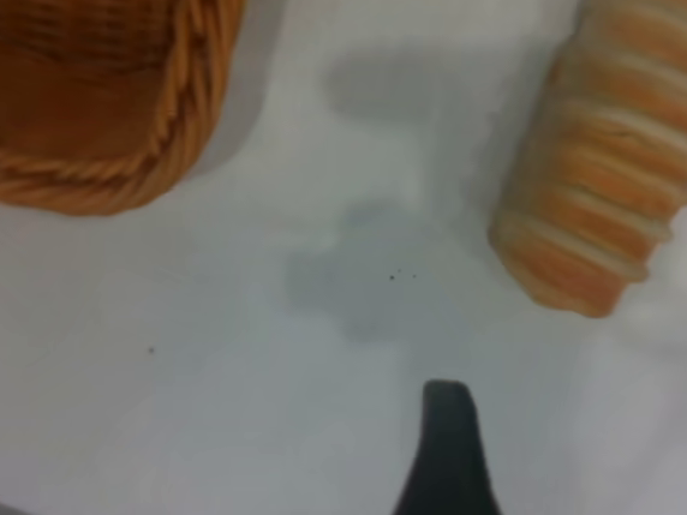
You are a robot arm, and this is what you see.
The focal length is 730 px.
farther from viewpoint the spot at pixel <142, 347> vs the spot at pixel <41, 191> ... The spot at pixel <142, 347>.
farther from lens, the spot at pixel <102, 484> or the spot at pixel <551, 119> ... The spot at pixel <102, 484>.
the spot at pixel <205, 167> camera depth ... 286 mm.
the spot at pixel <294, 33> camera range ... 279 mm.
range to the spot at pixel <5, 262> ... 290 mm.
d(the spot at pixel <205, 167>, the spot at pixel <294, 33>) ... 62 mm.
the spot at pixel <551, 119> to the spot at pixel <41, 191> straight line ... 172 mm.
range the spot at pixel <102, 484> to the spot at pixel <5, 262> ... 101 mm.
